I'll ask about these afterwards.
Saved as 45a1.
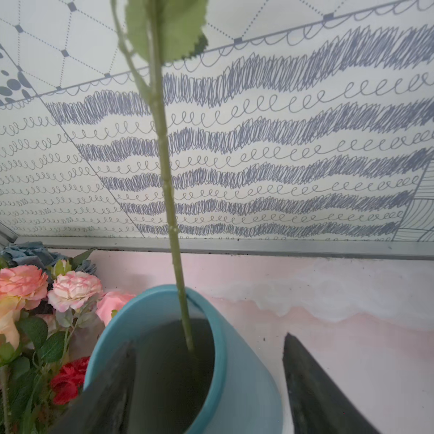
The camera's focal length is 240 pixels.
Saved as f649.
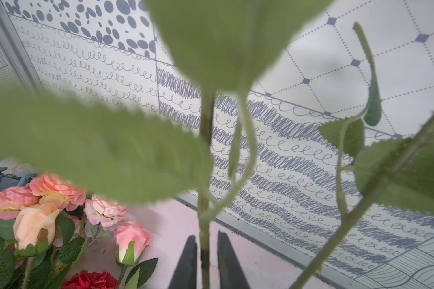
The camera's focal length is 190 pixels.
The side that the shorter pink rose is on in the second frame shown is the left.
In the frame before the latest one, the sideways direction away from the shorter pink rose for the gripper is right.
